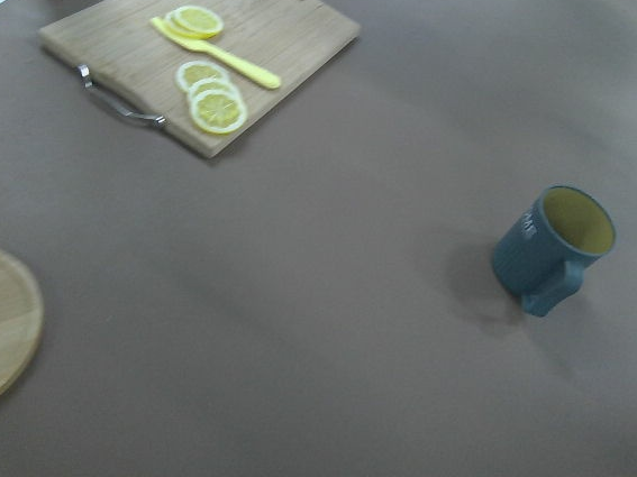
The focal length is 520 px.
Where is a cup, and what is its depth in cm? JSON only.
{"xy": [543, 255], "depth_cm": 49.0}
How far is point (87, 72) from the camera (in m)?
0.554
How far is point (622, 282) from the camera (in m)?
0.600
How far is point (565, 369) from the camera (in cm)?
50.6
